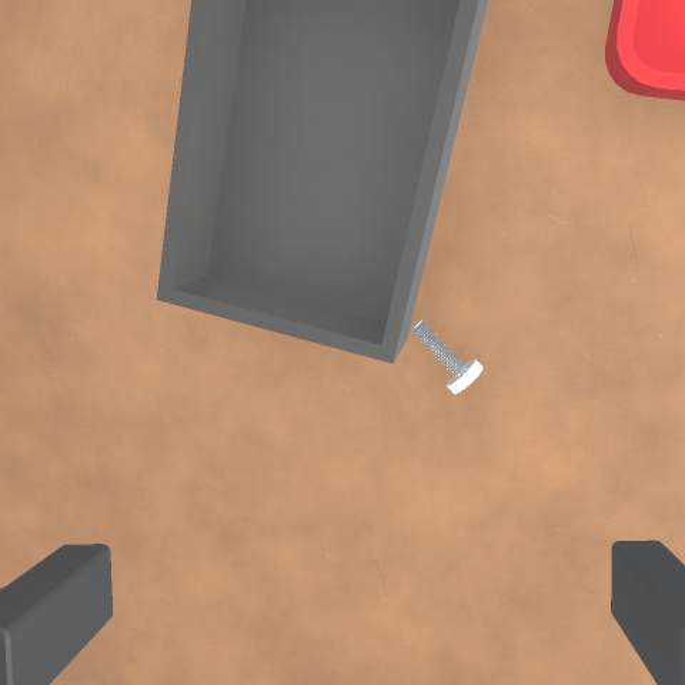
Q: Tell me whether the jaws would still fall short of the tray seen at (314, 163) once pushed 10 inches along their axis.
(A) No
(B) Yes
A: (A)
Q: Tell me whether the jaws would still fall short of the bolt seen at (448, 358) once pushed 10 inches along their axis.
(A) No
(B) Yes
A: (A)
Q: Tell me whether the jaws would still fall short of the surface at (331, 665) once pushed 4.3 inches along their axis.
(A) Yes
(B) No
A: (A)
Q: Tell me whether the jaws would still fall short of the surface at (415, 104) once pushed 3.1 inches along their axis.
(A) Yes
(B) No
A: (A)
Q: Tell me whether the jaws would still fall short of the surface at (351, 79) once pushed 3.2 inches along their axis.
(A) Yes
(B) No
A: (A)
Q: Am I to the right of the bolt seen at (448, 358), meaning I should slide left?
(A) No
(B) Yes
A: (A)
